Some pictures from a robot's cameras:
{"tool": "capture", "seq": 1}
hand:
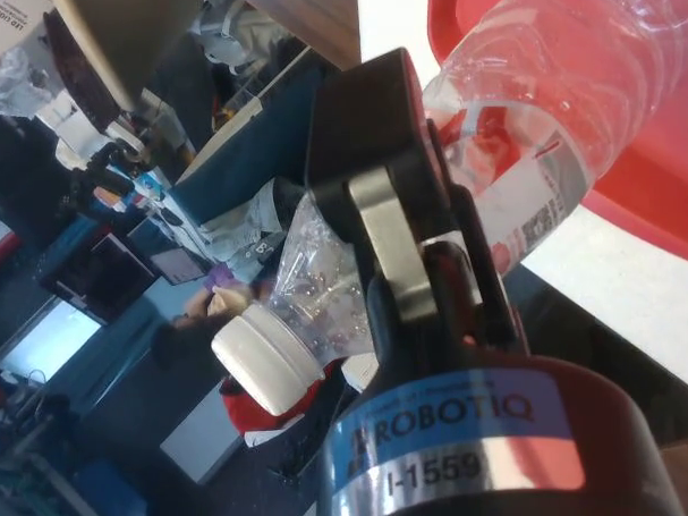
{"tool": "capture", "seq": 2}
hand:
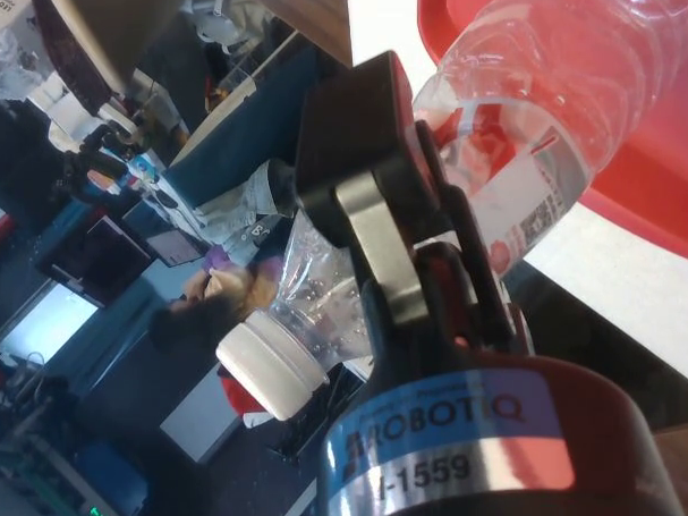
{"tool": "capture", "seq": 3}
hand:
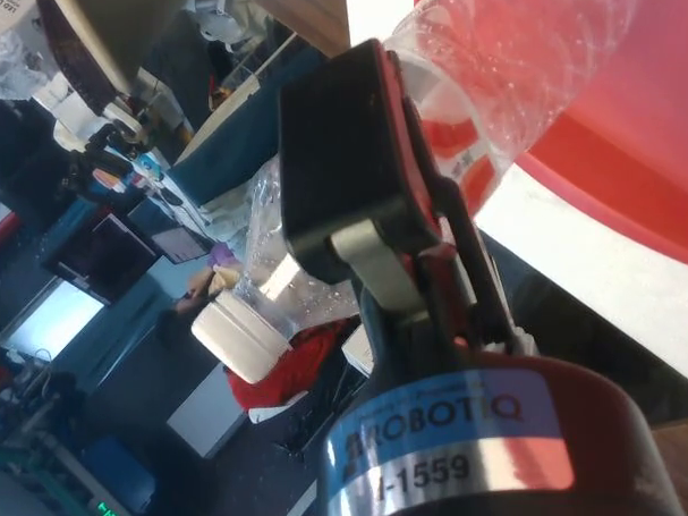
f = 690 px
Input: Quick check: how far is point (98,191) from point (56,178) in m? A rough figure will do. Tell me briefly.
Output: About 0.5 metres, straight-line.
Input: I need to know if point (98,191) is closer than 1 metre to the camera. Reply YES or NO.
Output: NO.
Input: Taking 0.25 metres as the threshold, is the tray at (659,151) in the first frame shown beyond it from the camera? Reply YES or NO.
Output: YES.
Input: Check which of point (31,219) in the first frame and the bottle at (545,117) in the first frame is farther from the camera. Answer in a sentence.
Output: The farther one is point (31,219) in the first frame.
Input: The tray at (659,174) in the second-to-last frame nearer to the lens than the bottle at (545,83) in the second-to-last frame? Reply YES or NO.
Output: NO.
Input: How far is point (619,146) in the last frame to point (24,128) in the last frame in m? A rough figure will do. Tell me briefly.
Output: Roughly 2.6 metres.
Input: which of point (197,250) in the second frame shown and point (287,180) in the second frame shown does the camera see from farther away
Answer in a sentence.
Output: Point (197,250) in the second frame shown lies farther out.
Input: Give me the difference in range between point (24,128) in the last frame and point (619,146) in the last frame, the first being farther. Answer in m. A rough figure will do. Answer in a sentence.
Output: That's about 2.2 metres.
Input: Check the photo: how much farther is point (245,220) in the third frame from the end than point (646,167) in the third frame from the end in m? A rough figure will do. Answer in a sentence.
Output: Point (245,220) in the third frame from the end sits 1.6 metres further back.
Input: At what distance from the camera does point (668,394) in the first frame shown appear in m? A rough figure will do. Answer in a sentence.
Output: It's roughly 1.5 metres from the lens.
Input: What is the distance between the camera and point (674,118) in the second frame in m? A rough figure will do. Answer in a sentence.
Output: The depth is 0.3 metres.
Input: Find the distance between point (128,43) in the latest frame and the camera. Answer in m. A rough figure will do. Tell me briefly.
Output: 1.7 metres.
